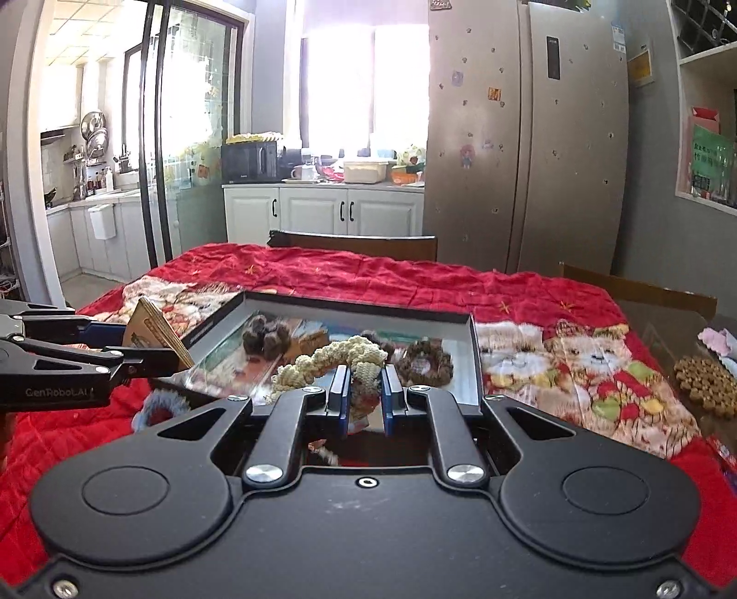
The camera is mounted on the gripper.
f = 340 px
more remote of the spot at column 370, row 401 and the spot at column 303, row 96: The spot at column 303, row 96.
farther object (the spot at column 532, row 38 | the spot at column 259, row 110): The spot at column 259, row 110.
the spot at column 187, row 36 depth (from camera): 5.2 feet.
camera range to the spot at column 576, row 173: 3.9 feet.
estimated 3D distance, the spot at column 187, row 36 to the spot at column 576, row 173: 8.1 feet.
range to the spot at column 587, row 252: 4.2 feet.
